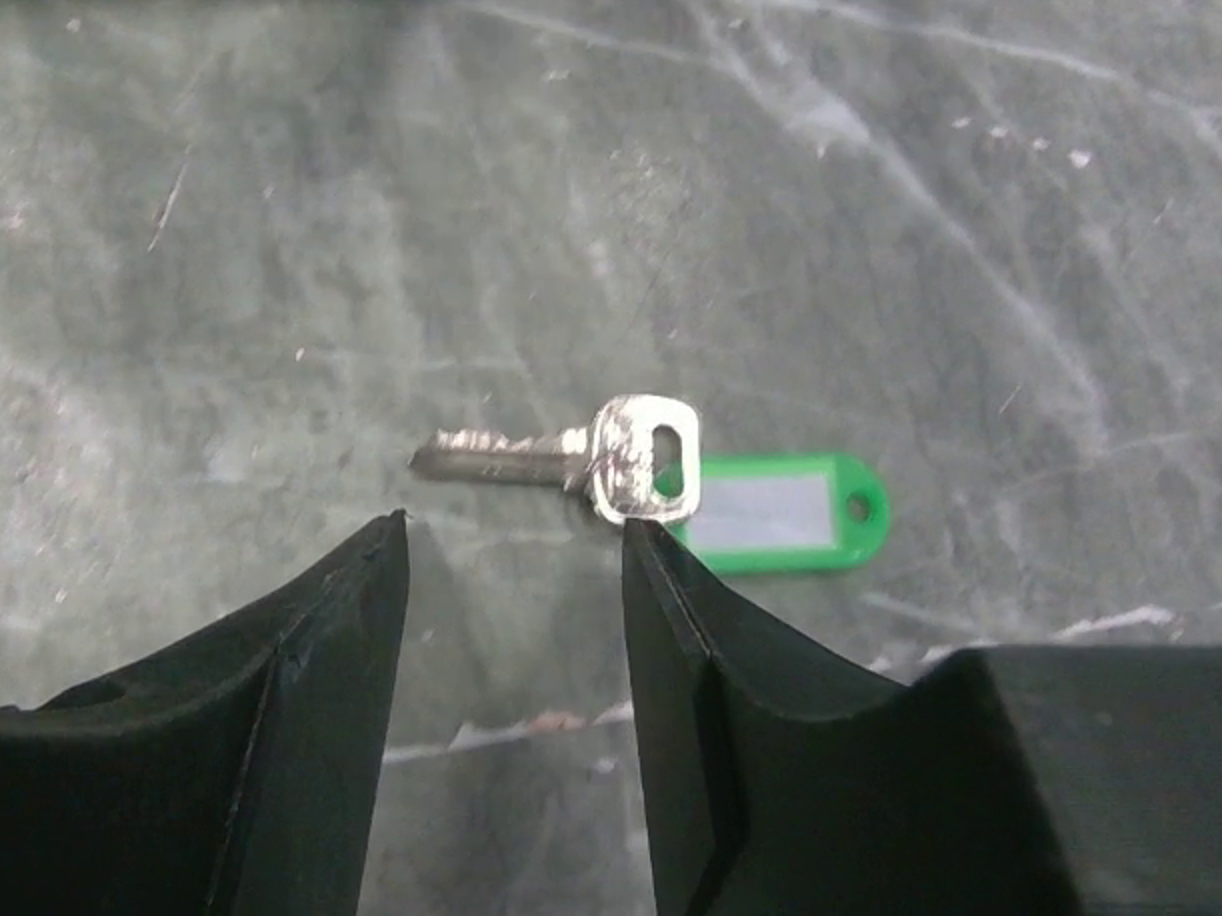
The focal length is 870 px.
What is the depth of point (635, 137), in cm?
17.6
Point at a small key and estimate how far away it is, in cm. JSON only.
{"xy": [595, 457], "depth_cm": 16.3}
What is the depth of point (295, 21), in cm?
16.8
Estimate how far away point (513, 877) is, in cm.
14.8
